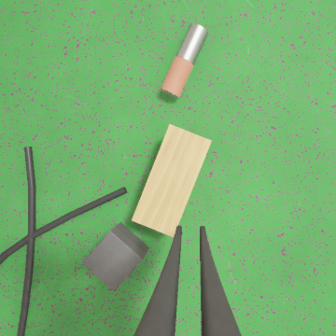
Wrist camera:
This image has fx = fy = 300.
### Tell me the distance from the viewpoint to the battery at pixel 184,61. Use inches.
It's roughly 8.0 in from the lens.

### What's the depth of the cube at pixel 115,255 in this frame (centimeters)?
Depth: 19.5 cm.

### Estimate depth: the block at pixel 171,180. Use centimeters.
Depth: 18.6 cm.

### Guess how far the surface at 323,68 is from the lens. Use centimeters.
I'd say 20.7 cm.

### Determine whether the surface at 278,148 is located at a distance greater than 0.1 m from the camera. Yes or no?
yes

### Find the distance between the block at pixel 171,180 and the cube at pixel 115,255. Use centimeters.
My estimate is 6.1 cm.

